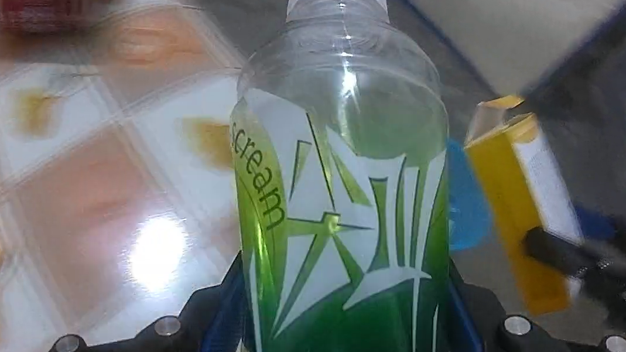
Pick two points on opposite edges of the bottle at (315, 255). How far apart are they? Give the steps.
True size ≈ 5.5 cm
Endpoints: (242, 256), (449, 254)
Size in pixels = sqrt((449 - 242)^2 + (256 - 254)^2) = 207 px
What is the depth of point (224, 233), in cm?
19.2
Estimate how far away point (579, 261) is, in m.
0.157
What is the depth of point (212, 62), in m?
0.247
